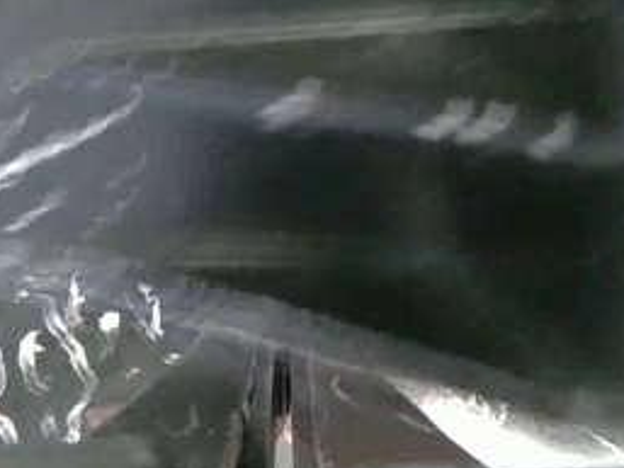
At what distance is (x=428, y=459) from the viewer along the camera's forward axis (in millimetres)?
80

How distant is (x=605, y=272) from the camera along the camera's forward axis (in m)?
0.069

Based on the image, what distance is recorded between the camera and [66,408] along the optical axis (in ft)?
1.418

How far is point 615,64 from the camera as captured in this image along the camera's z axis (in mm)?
61

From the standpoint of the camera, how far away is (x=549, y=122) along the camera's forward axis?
0.069 meters

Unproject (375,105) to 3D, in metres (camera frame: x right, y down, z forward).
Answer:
(0.005, -0.010, 0.075)

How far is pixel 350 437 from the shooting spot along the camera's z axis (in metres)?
0.087

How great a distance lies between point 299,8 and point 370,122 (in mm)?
11

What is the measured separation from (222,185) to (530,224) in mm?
28

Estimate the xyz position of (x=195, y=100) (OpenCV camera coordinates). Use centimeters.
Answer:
(-1.0, -1.2, 8.1)

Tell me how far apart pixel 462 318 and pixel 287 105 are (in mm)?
22

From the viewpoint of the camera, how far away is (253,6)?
73 mm

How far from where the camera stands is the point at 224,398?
96mm

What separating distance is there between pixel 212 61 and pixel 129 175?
0.016 meters

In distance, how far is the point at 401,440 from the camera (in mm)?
86

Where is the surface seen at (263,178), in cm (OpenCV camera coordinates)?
(-0.4, -0.5, 8.4)
